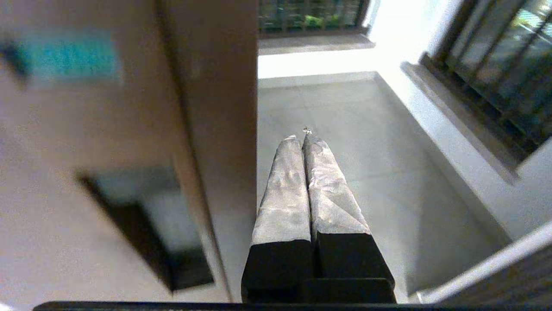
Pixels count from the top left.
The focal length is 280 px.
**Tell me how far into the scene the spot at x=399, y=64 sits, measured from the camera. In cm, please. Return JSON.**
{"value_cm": 175.3}

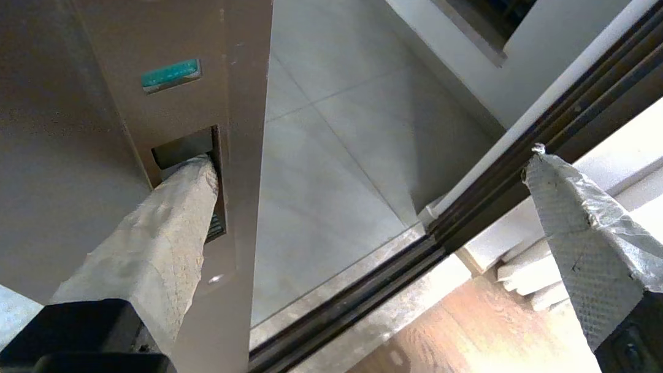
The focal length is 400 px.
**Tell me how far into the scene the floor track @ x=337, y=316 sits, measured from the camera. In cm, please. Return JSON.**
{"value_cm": 114.2}

